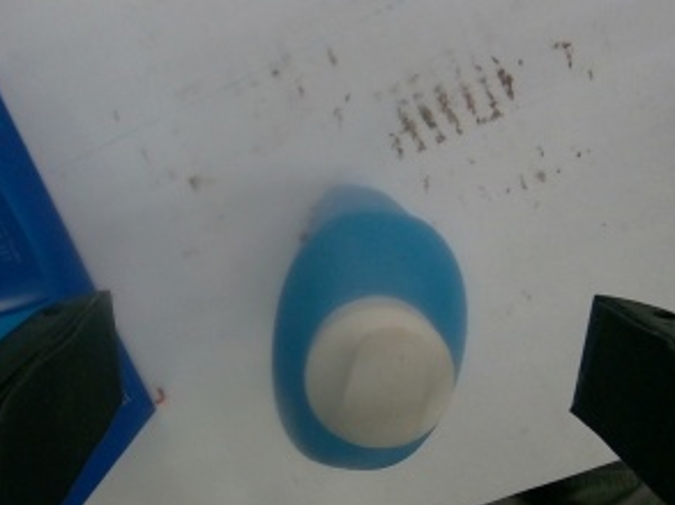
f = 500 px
[INFO] sensor-to-white cap distance: 4 inches
